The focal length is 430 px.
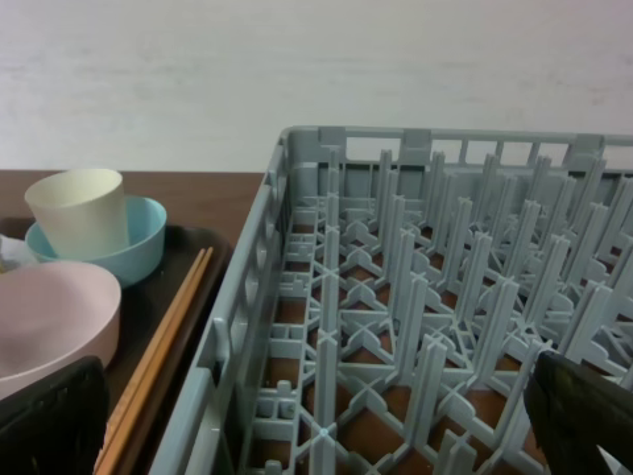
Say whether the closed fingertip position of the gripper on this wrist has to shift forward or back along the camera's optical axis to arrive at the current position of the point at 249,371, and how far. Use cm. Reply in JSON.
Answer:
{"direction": "forward", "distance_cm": 15.1}

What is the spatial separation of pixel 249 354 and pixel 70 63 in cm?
50.5

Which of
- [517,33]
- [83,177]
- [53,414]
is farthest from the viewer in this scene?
[517,33]

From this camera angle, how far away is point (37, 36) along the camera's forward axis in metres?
0.529

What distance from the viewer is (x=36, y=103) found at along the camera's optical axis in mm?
572

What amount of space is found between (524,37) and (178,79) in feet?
1.409

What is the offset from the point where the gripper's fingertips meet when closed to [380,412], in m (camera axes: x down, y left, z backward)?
(0.076, -0.042, -0.175)

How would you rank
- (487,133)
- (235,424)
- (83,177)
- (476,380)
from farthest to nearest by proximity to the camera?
(487,133), (83,177), (476,380), (235,424)

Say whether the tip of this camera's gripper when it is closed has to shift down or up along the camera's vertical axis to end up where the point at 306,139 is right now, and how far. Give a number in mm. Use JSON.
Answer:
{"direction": "up", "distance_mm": 144}

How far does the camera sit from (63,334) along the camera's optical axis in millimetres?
315

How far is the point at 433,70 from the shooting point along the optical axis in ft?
1.744

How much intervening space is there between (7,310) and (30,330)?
0.022 meters

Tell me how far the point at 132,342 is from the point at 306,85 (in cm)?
37.7

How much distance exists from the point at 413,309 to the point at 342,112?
36.3cm

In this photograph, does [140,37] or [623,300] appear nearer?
[623,300]

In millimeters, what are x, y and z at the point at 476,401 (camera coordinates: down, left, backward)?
(108, -105, -282)

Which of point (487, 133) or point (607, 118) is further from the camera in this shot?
point (607, 118)

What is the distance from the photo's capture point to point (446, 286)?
387 mm

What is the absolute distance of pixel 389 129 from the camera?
0.464m

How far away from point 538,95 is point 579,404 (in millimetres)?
557

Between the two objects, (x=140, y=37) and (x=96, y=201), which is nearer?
(x=96, y=201)

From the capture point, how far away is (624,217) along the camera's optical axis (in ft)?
1.374

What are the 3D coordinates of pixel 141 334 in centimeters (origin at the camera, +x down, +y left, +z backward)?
(7.6, 13.7, -33.2)

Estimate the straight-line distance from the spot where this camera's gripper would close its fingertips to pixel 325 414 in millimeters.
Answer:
153

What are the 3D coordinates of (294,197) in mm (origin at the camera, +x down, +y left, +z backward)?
(-45, 25, -485)

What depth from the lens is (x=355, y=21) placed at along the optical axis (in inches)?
20.03

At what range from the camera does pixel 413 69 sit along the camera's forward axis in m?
0.532
